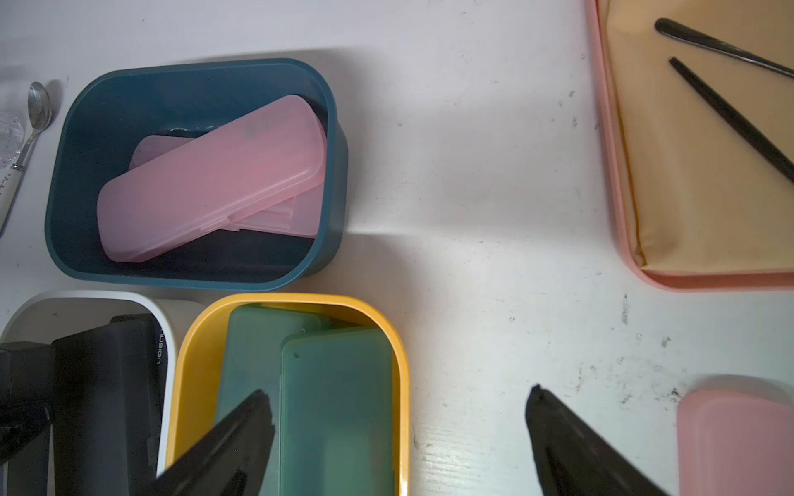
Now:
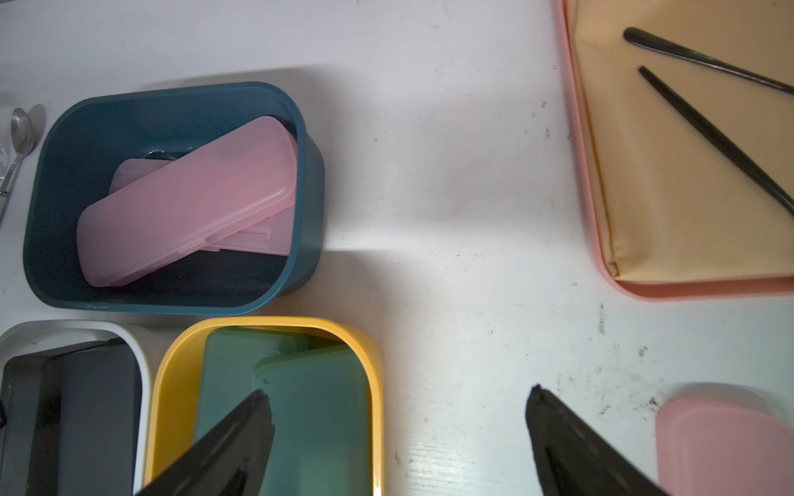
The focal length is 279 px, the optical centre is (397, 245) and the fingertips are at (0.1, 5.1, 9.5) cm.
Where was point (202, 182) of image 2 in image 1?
[226, 160]
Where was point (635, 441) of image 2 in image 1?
[655, 430]
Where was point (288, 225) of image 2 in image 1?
[317, 206]
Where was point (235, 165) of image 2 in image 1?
[260, 143]
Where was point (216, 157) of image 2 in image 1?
[238, 135]
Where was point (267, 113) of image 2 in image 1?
[293, 92]
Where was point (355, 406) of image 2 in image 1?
[382, 385]
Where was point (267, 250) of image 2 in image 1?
[289, 231]
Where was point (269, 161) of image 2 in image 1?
[294, 142]
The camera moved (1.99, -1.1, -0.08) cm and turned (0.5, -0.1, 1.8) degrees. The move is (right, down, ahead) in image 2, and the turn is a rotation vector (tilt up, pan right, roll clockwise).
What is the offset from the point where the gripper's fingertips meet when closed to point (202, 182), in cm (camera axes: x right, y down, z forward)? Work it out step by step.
Same point in image 1: (226, 160)
Lens distortion: small
With the camera's turn undone = (226, 160) rotated by (-0.5, 0.1, -1.8) degrees = (225, 168)
Disparity in x = 225 − 202 = 23 px
Pixels from centre = 225 − 397 = -172 px
Depth = (focal length × move right − pixels from centre × move ahead) ÷ disparity = (279 × 1.99 − (-172) × (-0.08)) ÷ 23 = (555.21 − 13.76) ÷ 23 = 541.45 ÷ 23 = 23.5 cm
Right of the camera ≈ -16.5 cm
Down from the camera ≈ -5.0 cm
From the fingertips = (right, down, depth) − fingertips = (-16.5, -5.0, 23.5) − (0.1, 5.1, 9.5) = (-16.6, -10.1, 14.0) cm
If I closed now, would that point be between the fingertips? no
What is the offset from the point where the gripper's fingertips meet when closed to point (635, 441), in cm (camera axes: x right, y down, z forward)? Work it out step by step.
Same point in image 1: (655, 430)
Lens distortion: small
With the camera's turn undone = (655, 430) rotated by (-0.5, 0.1, -1.8) degrees = (663, 426)
Disparity in x = 663 − 635 = 28 px
Pixels from centre = 663 − 397 = 266 px
Depth = (focal length × move right − pixels from centre × move ahead) ÷ disparity = (279 × 1.99 − 266 × (-0.08)) ÷ 28 = (555.21 − (-21.28)) ÷ 28 = 576.49 ÷ 28 = 20.6 cm
Right of the camera ≈ 17.7 cm
Down from the camera ≈ 13.6 cm
From the fingertips = (right, down, depth) − fingertips = (17.7, 13.6, 20.6) − (0.1, 5.1, 9.5) = (17.6, 8.5, 11.1) cm
If I closed now, would that point be between the fingertips? no
